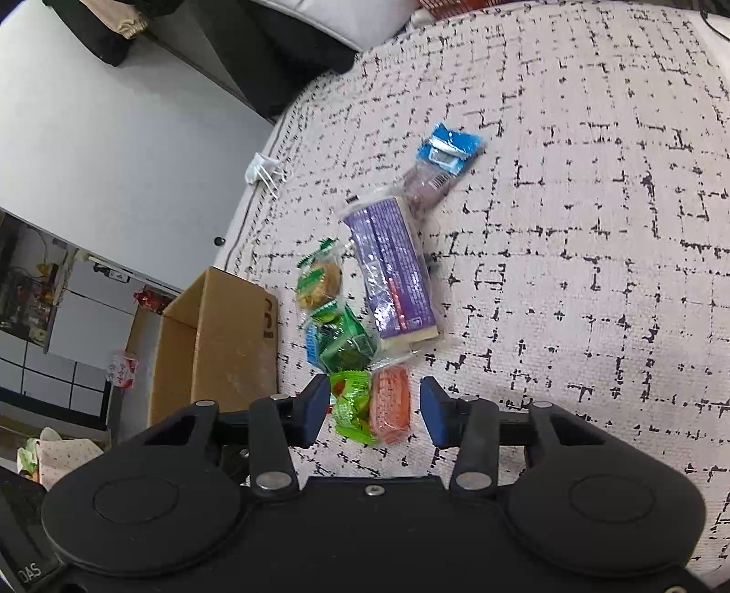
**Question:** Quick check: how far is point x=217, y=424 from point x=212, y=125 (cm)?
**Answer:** approx. 157.8 cm

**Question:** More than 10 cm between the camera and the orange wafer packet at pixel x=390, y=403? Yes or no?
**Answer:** yes

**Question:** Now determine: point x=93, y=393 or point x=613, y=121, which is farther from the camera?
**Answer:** point x=93, y=393

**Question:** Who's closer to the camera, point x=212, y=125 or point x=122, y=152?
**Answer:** point x=122, y=152

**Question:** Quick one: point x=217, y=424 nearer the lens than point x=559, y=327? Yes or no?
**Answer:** yes

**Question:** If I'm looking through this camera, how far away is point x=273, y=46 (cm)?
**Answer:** approx. 43.1 cm

